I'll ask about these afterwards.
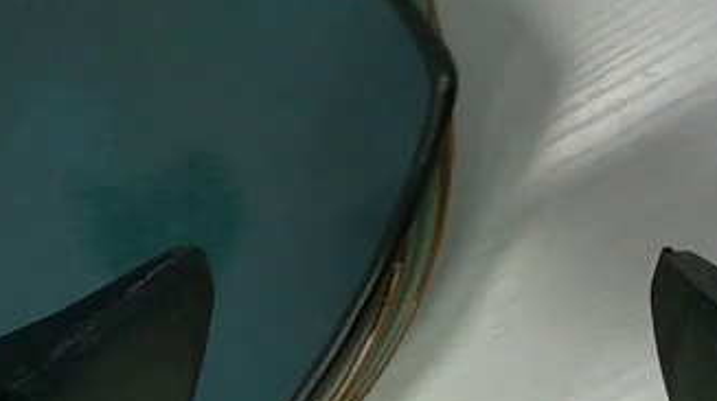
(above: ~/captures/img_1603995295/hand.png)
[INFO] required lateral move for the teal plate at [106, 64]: Left.
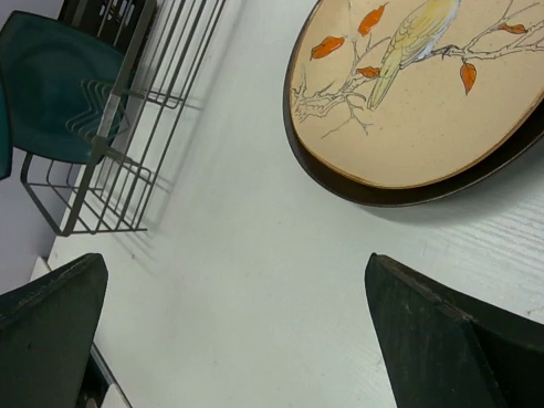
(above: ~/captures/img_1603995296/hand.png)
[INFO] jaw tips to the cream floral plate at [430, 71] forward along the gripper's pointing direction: 0.176m.
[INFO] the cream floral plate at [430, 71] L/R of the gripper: Right.
